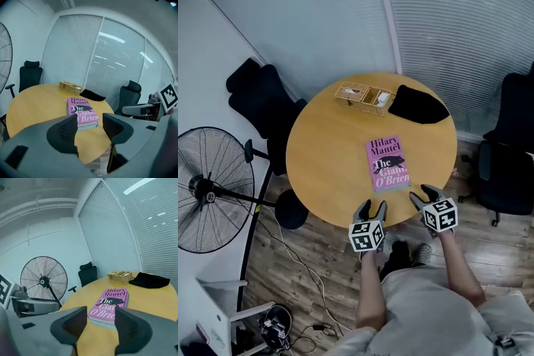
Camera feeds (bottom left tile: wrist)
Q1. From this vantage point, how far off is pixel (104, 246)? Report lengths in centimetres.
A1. Somewhere near 108.0 cm.

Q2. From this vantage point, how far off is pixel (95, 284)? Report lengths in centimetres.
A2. Somewhere near 81.5 cm.

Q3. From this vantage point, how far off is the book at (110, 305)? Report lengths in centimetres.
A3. Somewhere near 25.0 cm.

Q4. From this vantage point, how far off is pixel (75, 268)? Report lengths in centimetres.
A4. Somewhere near 159.6 cm.

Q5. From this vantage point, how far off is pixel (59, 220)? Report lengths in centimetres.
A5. Somewhere near 153.1 cm.

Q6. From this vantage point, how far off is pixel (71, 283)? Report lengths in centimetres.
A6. Somewhere near 152.8 cm.

